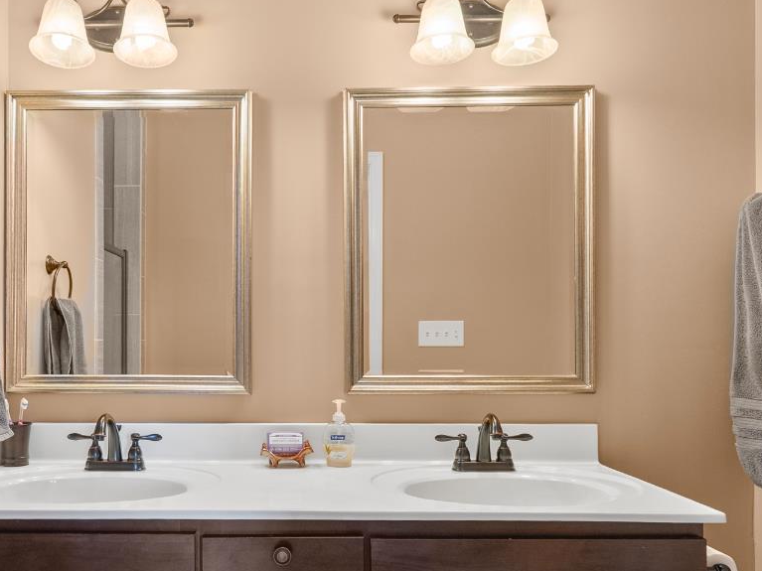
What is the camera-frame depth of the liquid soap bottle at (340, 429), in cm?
168.7
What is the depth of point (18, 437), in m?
1.696
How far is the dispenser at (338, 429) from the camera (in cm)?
168.7
